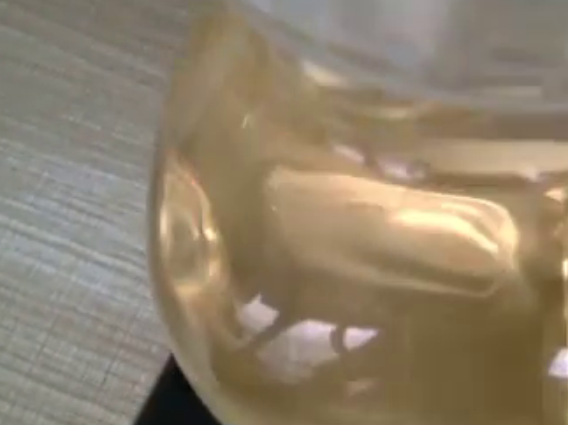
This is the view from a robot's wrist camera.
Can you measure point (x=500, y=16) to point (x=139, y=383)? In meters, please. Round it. 0.19 m
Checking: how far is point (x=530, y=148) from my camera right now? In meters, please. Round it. 0.19 m
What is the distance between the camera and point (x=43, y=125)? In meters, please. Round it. 0.22 m
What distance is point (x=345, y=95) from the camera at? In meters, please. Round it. 0.21 m
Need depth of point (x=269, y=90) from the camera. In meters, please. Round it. 0.21 m
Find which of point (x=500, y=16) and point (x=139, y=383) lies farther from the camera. point (x=500, y=16)
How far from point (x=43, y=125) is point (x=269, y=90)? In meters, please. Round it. 0.08 m
